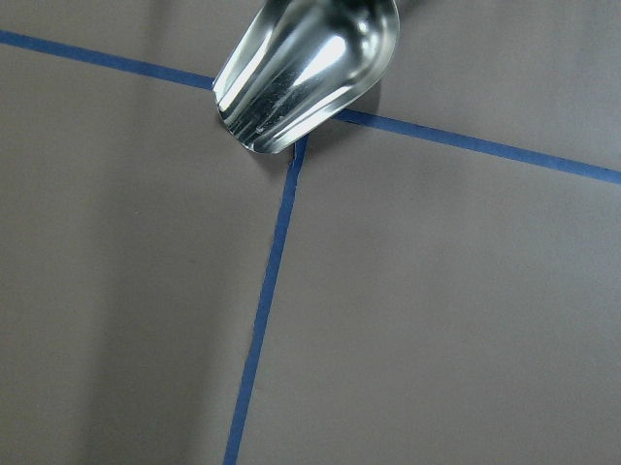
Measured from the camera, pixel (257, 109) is 33.7 centimetres away.
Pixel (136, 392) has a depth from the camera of 35.2 centimetres.
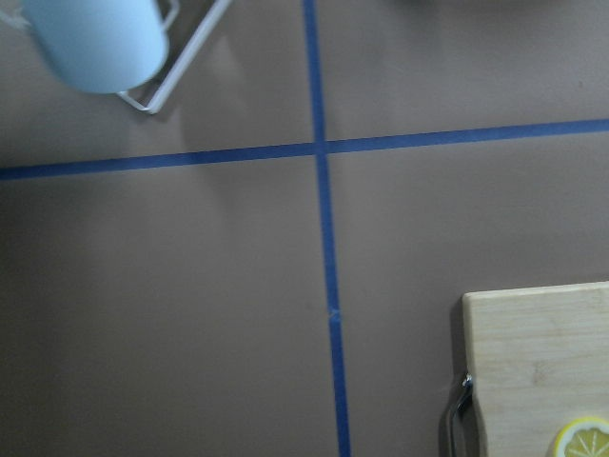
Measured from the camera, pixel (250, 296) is 36.6 centimetres away.
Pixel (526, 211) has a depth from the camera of 35.6 centimetres.
